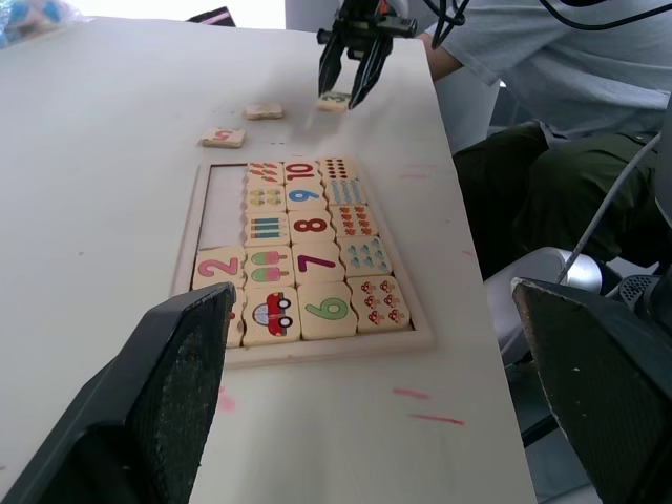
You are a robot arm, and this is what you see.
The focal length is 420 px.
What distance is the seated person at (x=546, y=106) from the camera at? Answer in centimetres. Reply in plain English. Seen from the camera, the seated person at (x=546, y=106) lies at a depth of 83.8 centimetres.
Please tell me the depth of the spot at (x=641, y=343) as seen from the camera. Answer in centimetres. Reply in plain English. Looking through the camera, the spot at (x=641, y=343) is about 6.6 centimetres away.
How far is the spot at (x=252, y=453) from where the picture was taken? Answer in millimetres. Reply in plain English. The spot at (x=252, y=453) lies at roughly 163 millimetres from the camera.
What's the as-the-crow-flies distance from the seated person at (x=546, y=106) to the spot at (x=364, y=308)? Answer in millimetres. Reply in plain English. The Euclidean distance from the seated person at (x=546, y=106) to the spot at (x=364, y=308) measures 807 millimetres.
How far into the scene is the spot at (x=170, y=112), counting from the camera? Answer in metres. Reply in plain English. The spot at (x=170, y=112) is at a depth of 0.416 metres.
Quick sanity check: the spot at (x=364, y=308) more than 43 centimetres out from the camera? No
